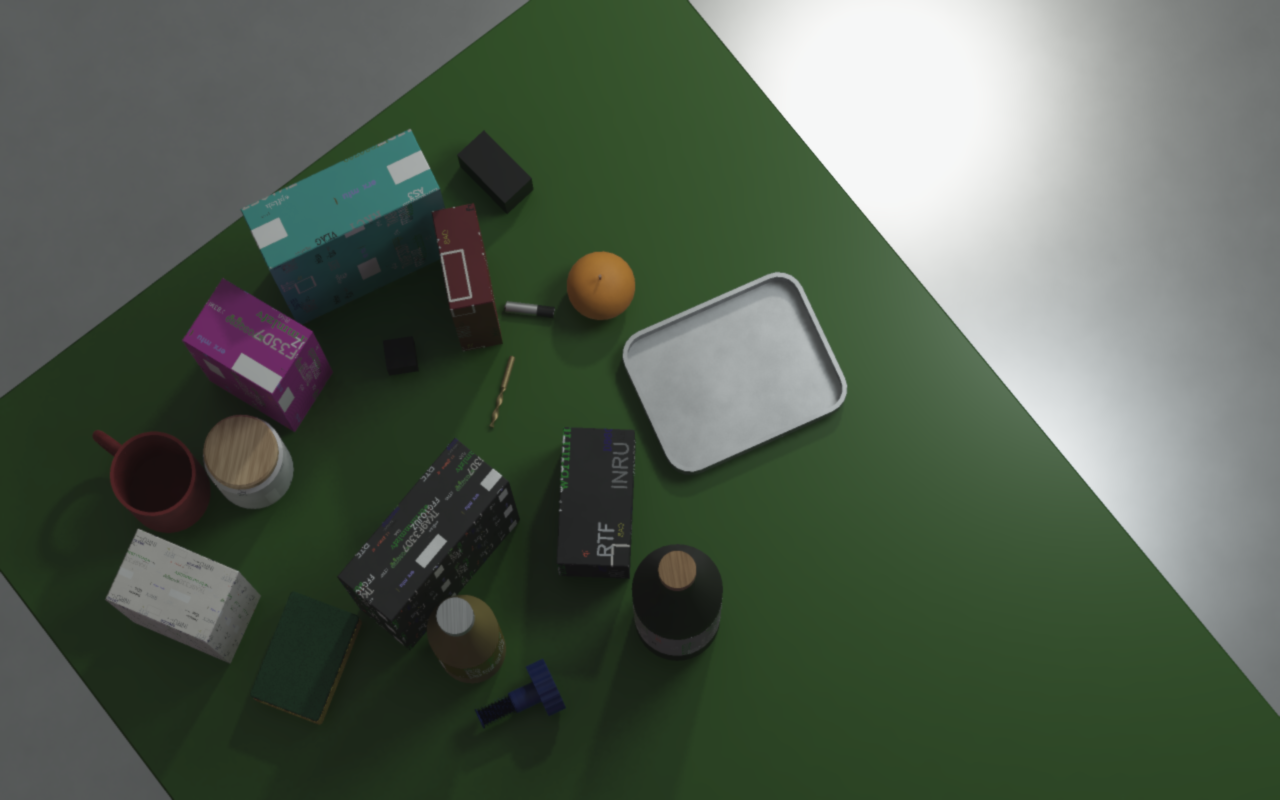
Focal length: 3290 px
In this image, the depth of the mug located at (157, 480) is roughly 2.95 meters.
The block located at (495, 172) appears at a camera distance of 2.96 meters.
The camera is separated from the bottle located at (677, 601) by 2.69 meters.
